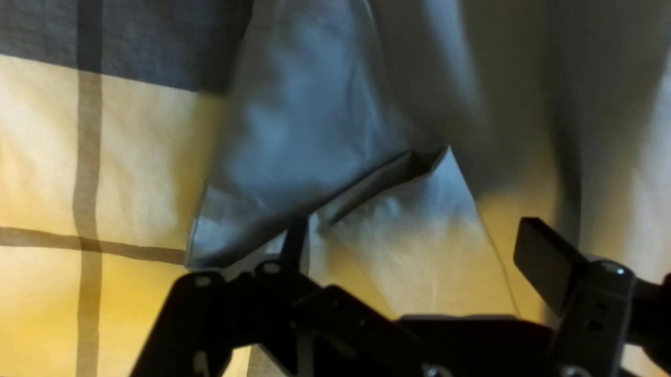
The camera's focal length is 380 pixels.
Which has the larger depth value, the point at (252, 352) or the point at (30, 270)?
The point at (252, 352).
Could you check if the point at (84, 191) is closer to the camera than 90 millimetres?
No.
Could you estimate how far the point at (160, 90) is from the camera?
158 millimetres.
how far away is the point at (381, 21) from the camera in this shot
159 millimetres.
